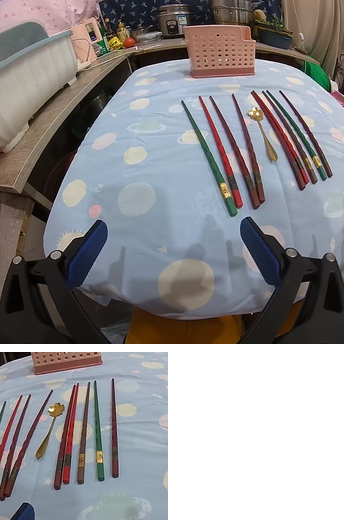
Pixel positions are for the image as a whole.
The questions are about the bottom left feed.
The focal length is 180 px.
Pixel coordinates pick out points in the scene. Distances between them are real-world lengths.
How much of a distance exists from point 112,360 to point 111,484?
1.269ft

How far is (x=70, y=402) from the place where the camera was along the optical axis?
0.311 meters

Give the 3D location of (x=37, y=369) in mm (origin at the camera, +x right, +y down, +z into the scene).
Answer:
(-128, -181, 448)

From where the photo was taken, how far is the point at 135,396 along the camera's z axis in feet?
1.017

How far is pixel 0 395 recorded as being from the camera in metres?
0.394

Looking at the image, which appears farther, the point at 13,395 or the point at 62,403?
the point at 13,395

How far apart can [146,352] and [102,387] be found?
308 mm

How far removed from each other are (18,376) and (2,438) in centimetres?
27.2

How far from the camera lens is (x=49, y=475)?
0.207m

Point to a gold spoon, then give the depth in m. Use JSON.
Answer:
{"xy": [50, 428], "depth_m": 0.271}

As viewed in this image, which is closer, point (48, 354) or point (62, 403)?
point (62, 403)

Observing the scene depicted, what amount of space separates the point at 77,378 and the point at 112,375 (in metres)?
0.076

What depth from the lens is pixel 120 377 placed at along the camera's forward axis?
1.208 feet

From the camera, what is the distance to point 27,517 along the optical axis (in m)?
0.099

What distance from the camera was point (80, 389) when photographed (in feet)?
1.151

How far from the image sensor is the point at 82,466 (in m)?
0.204

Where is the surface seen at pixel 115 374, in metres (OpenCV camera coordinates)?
(0.068, -0.140, 0.382)

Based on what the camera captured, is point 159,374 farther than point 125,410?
Yes
